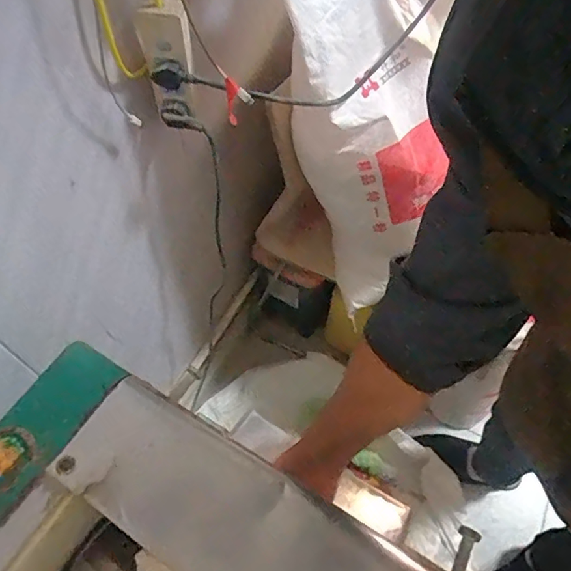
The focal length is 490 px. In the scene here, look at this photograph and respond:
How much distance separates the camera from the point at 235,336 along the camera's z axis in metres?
1.202

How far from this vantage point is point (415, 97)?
2.428ft

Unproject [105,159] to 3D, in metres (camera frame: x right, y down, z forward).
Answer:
(-0.242, -0.170, 0.648)

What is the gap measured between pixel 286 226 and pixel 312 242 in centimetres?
10.0

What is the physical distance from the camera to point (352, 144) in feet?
2.417

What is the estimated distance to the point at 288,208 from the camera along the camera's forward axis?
3.567 feet

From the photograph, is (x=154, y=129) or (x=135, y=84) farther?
(x=154, y=129)

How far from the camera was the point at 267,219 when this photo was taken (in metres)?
1.074

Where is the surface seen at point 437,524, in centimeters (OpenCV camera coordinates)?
(36.8, 57.6, 121.6)

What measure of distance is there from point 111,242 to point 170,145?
6.95 inches

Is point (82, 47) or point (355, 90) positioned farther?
point (355, 90)

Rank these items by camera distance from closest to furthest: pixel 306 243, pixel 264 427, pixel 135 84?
pixel 135 84 < pixel 264 427 < pixel 306 243

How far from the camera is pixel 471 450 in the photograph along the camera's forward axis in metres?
1.188

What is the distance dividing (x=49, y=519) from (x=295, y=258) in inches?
33.75

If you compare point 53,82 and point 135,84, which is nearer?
point 53,82

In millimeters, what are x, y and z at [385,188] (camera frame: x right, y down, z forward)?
(165, -162, 809)

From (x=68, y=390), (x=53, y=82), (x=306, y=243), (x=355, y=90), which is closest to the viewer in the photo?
(x=68, y=390)

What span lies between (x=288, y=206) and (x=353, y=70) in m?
0.441

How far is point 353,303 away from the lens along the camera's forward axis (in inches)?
40.69

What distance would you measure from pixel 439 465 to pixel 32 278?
38.38 inches

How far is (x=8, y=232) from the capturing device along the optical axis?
0.565m

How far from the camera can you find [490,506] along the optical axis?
47.94 inches

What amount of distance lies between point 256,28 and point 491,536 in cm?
121.1
